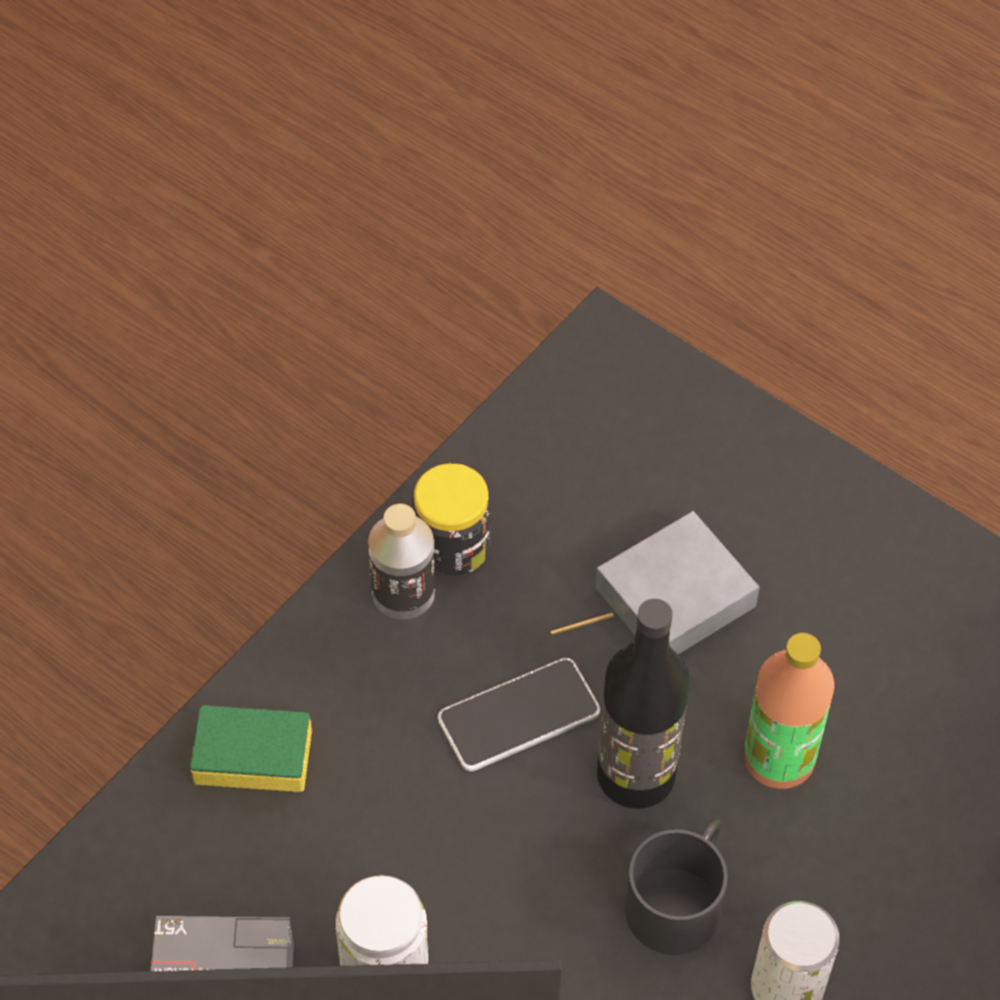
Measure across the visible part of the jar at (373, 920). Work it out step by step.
Actual size ≈ 7.7 cm
Opposite edges: (336, 921), (425, 919)
Apparent size = sqrt((425 - 336)^2 + (921 - 919)^2) = 89 px
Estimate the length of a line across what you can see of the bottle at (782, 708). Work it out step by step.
Actual size ≈ 6.7 cm
Opposite edges: (753, 701), (825, 719)
Apparent size = sqrt((825 - 753)^2 + (719 - 701)^2) = 74 px
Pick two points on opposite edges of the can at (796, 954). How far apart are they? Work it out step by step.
Actual size ≈ 6.3 cm
Opposite edges: (760, 945), (832, 963)
Apparent size = sqrt((832 - 760)^2 + (963 - 945)^2) = 74 px
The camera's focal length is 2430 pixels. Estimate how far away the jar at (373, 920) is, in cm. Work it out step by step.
Distance from the camera = focal length * actual size / apparent size = 2430 * 7.7 / 89 = 210.2 cm
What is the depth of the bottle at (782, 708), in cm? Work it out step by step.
Distance from the camera = focal length * actual size / apparent size = 2430 * 6.7 / 74 = 220.0 cm
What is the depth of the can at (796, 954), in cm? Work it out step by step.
Distance from the camera = focal length * actual size / apparent size = 2430 * 6.3 / 74 = 206.9 cm
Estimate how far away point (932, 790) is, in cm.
232.8
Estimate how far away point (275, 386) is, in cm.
364.7
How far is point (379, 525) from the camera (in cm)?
235.8
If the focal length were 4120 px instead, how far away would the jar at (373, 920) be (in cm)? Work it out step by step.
Distance from the camera = focal length * actual size / apparent size = 4120 * 7.7 / 89 = 356.4 cm
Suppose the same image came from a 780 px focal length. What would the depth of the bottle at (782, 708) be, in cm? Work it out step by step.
Distance from the camera = focal length * actual size / apparent size = 780 * 6.7 / 74 = 70.6 cm
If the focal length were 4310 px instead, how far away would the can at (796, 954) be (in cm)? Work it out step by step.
Distance from the camera = focal length * actual size / apparent size = 4310 * 6.3 / 74 = 366.9 cm
